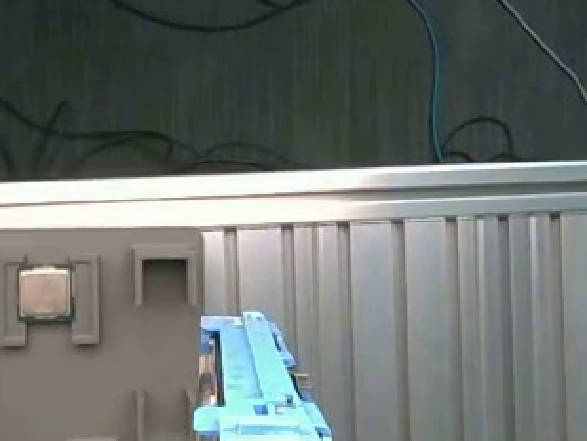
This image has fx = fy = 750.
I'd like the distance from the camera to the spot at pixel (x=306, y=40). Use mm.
1377
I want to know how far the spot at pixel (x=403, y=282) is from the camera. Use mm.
545
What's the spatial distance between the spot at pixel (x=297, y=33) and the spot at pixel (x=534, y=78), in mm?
464
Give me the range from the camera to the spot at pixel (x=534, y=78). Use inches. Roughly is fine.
58
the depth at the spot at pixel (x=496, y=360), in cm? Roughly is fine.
56
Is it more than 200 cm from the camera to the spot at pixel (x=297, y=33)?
No
